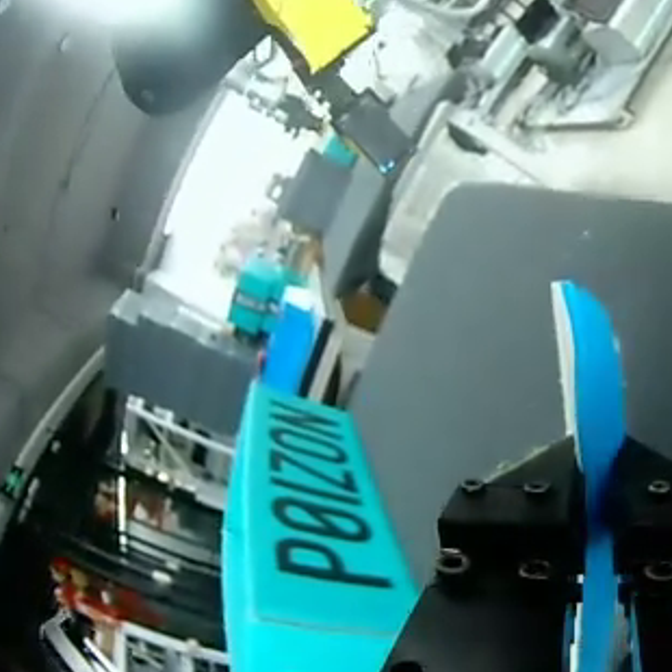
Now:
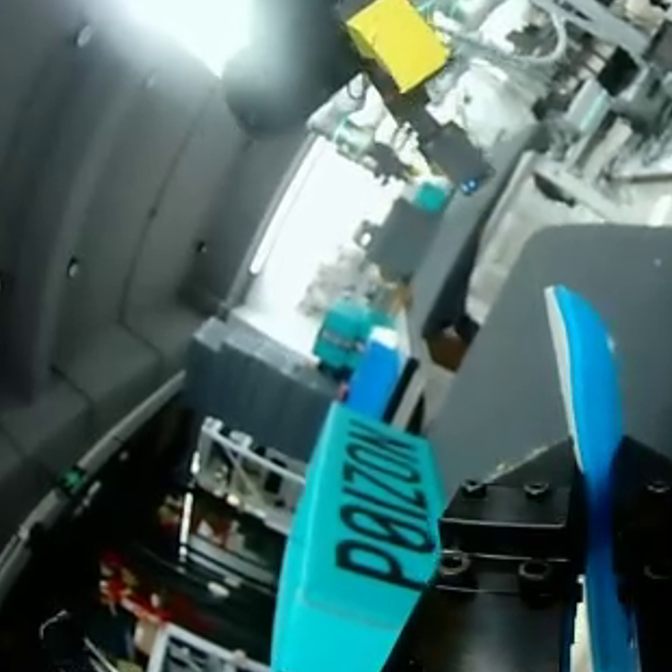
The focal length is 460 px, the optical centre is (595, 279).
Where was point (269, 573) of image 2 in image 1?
[207, 551]
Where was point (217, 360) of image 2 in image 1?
[135, 335]
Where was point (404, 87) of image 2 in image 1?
[316, 65]
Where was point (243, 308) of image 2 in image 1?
[158, 272]
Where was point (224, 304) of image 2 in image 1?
[139, 270]
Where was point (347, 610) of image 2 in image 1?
[297, 618]
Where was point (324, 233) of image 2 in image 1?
[235, 188]
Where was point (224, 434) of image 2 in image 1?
[147, 410]
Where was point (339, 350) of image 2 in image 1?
[253, 313]
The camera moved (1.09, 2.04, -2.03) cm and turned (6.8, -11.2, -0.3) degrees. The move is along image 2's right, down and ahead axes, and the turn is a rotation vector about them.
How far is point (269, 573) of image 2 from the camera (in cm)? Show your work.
In image 1: (207, 551)
Lens distortion: too large to triangulate
Depth ≈ 218.5 cm
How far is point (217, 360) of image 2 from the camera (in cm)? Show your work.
In image 1: (135, 335)
Lens distortion: too large to triangulate
Depth ≈ 129.1 cm
